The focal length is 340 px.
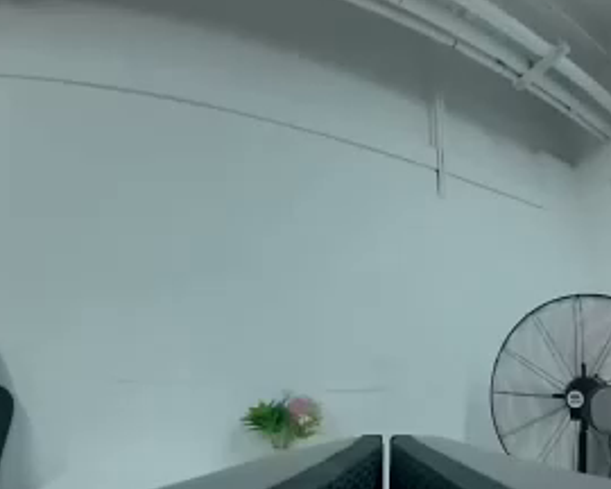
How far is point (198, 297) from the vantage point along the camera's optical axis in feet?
3.79

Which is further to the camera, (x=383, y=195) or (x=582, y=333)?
(x=383, y=195)

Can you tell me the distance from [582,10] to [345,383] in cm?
297.3

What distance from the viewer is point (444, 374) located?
1.30 meters

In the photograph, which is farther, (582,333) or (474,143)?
(474,143)

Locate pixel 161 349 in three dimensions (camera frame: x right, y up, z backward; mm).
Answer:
(-475, -333, -1074)

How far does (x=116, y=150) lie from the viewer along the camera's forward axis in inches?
48.11

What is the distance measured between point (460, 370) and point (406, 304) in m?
0.40

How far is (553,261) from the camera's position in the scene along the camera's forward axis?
168.0 cm

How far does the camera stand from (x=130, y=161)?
1.23m

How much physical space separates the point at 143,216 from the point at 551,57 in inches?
78.28

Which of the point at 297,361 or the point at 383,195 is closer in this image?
the point at 297,361

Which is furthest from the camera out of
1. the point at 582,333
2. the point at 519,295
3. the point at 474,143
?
the point at 474,143

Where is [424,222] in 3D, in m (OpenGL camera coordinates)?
(0.538, 0.104, -1.494)

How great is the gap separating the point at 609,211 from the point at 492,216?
999 mm

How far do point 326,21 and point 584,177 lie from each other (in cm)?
202.1

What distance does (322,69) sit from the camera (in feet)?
5.27

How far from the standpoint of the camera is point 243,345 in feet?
3.75

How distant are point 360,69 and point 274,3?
1.936 feet

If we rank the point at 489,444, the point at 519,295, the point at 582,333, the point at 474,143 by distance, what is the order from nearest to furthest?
1. the point at 582,333
2. the point at 489,444
3. the point at 519,295
4. the point at 474,143

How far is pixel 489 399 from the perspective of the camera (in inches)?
50.06

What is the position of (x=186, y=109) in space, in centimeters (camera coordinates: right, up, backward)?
(-48.5, 53.8, -134.4)

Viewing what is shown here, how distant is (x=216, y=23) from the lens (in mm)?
1511
